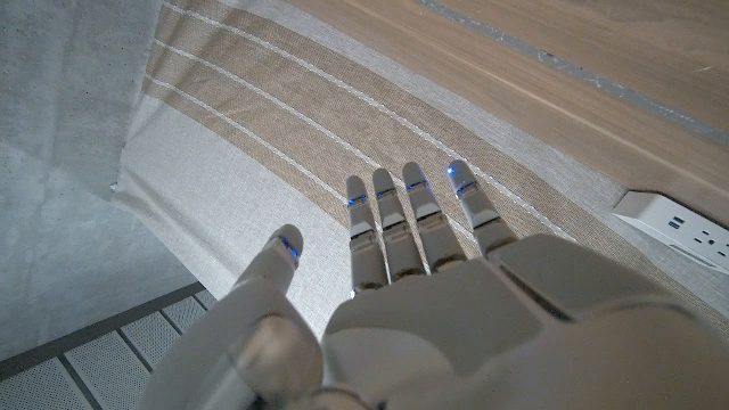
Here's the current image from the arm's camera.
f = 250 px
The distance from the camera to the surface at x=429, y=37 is 355 millimeters.
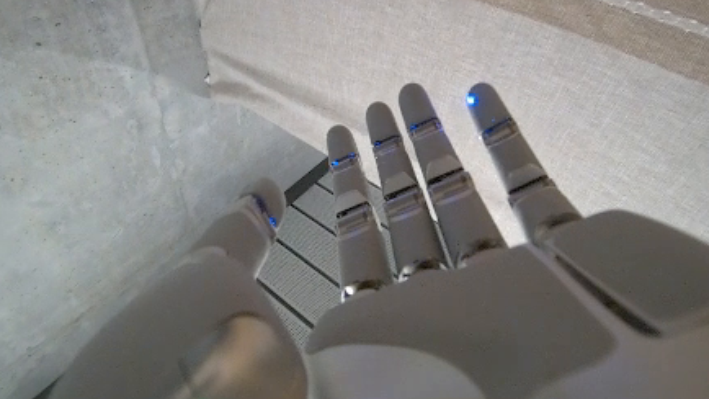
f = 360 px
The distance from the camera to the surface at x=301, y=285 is 1505 millimeters.
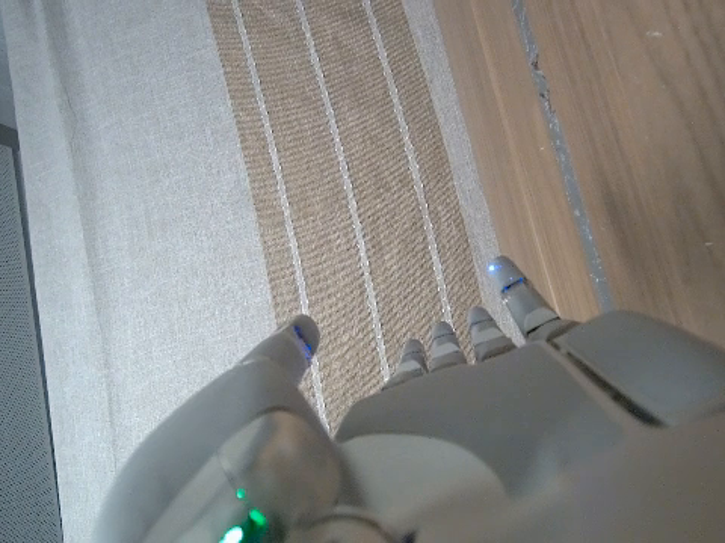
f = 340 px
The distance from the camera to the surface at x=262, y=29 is 598 millimeters.
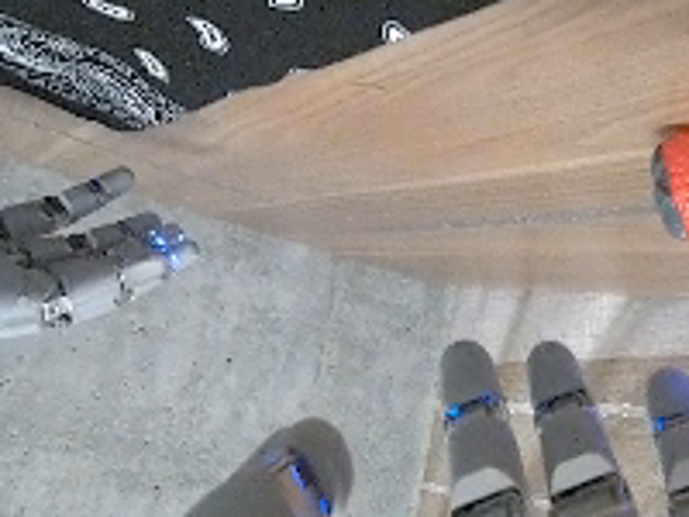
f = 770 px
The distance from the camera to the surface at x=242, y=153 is 583 millimeters.
